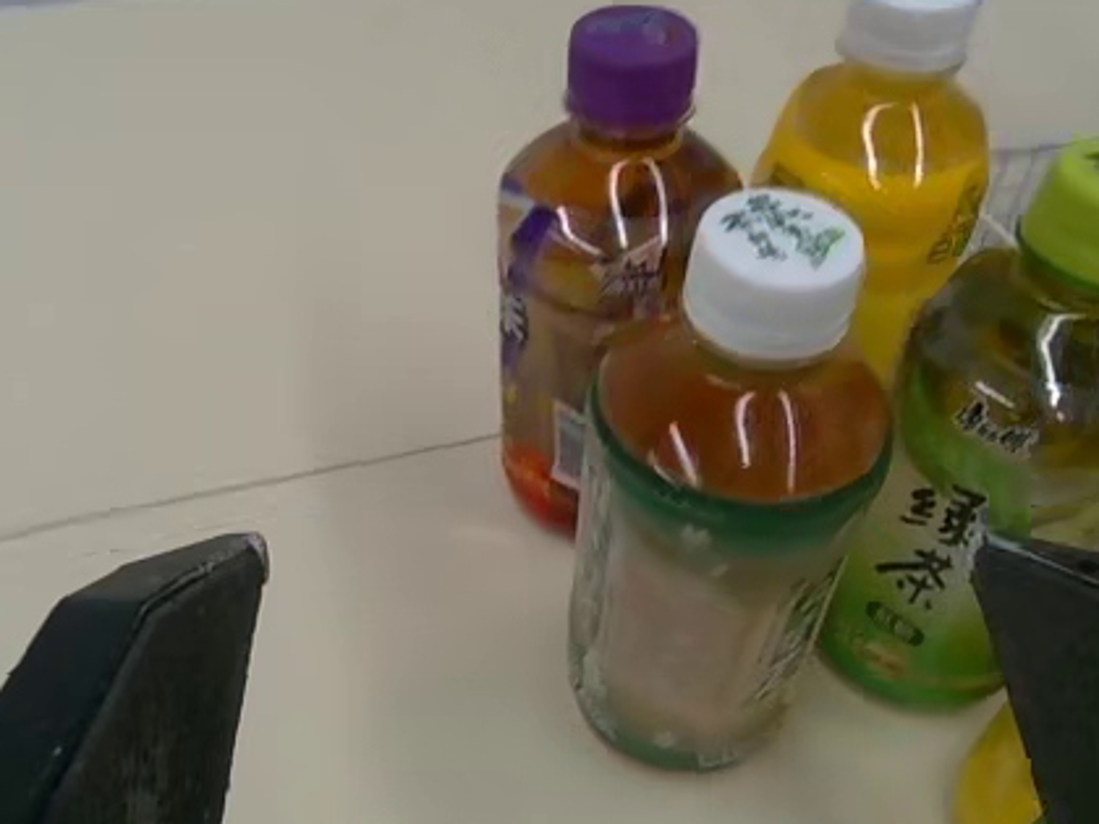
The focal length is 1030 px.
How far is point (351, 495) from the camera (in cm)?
34.9
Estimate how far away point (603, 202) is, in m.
0.238
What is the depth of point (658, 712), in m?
0.257
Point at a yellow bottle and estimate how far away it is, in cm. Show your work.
Pixel: (880, 132)
Edge pixels: (788, 99), (979, 204)
Size in pixels = sqrt((979 - 788)^2 + (204 - 99)^2) = 218 px
Real size: about 5.5 cm
Distance = focal length * real size / size in pixels = 1030 * 5.5 / 218 = 26.0 cm
